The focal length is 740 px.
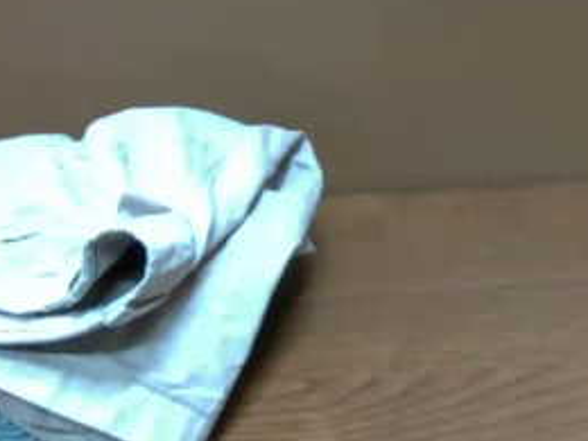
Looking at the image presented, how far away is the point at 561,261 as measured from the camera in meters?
0.48

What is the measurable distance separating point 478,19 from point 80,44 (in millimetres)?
303

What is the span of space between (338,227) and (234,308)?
0.21 meters

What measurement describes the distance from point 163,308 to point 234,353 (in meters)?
0.04

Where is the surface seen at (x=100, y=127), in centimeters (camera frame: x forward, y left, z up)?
(50.2, 11.7, 5.7)

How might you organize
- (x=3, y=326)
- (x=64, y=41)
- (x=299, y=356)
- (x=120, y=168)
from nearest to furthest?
(x=3, y=326) → (x=299, y=356) → (x=120, y=168) → (x=64, y=41)

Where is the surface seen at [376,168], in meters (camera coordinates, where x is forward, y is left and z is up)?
(0.621, -0.070, 0.043)

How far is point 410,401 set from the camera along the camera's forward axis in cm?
37.5

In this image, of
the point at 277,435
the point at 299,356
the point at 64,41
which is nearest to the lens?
the point at 277,435

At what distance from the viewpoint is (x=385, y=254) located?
20.79 inches

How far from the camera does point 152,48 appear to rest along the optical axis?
606 millimetres

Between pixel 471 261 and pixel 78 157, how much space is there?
0.851 feet

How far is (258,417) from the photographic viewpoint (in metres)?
0.39

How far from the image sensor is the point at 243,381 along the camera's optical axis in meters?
0.42

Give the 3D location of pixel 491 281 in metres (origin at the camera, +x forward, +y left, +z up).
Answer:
(0.468, -0.129, -0.040)

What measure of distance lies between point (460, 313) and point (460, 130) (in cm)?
20.1

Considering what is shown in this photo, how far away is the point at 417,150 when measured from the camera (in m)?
0.61

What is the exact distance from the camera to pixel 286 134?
1.761 ft

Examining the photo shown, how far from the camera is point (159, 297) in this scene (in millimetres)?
349

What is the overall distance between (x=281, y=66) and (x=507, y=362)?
0.31 metres

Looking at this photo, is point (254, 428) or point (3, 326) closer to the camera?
point (3, 326)

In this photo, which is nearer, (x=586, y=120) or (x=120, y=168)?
(x=120, y=168)

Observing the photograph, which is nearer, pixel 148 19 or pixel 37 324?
pixel 37 324
